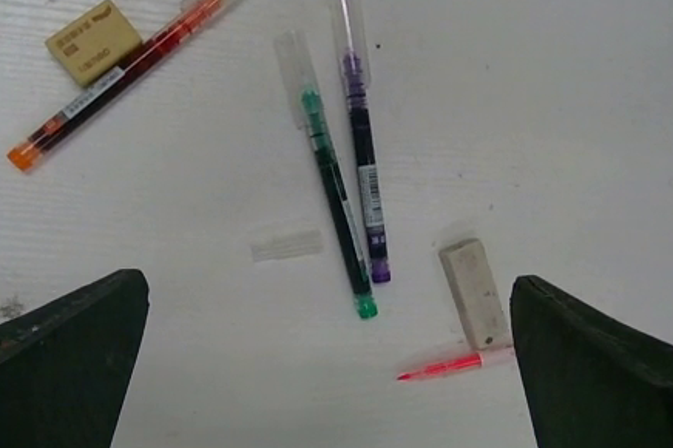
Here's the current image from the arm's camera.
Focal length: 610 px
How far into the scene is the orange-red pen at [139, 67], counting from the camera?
0.260 meters

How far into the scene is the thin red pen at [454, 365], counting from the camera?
0.311 meters

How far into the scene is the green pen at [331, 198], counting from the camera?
0.287 meters

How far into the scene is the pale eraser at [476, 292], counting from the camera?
0.308 meters

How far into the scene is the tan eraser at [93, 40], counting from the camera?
0.246 meters

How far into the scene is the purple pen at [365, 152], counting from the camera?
0.290 meters

